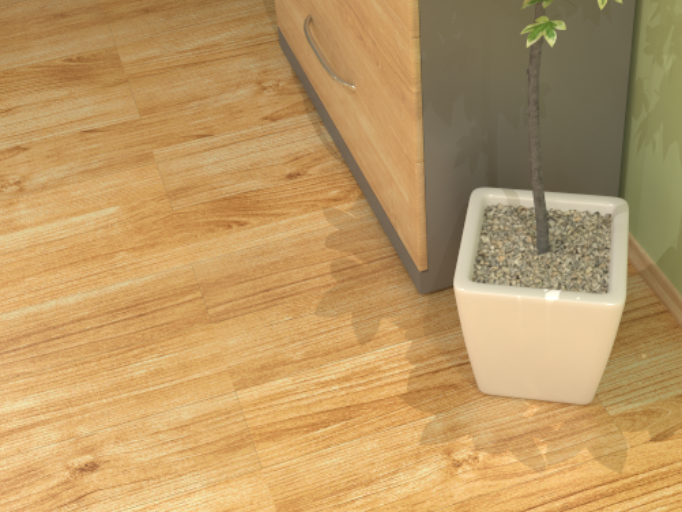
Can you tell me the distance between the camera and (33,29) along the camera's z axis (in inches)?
141

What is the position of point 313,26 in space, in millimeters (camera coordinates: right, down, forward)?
(-67, -561, 2923)

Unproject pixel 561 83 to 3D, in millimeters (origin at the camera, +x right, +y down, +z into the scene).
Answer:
(435, -339, 2356)

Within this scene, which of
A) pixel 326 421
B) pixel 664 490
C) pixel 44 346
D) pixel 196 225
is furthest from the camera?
pixel 196 225

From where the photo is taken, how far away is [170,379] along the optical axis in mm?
2476

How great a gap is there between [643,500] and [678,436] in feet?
0.55

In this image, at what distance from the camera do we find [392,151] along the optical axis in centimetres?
251

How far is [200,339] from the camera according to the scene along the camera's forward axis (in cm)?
255

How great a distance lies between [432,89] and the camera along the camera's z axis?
89.2 inches

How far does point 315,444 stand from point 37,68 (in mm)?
1628

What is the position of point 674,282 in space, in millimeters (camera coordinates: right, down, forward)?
(689, 54, 2498)

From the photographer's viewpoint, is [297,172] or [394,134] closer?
[394,134]

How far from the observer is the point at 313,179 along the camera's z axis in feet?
9.65

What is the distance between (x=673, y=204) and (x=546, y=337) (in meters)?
0.44

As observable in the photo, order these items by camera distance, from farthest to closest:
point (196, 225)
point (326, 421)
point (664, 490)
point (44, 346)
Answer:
point (196, 225), point (44, 346), point (326, 421), point (664, 490)

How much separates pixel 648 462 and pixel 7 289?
1.42 m

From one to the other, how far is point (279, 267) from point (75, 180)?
64cm

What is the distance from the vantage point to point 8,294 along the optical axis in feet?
8.86

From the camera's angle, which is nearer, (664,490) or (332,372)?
(664,490)

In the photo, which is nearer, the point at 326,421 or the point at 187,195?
the point at 326,421

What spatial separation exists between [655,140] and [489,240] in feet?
1.39

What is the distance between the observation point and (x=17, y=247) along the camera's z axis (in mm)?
2825

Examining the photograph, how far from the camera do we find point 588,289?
2.16 metres
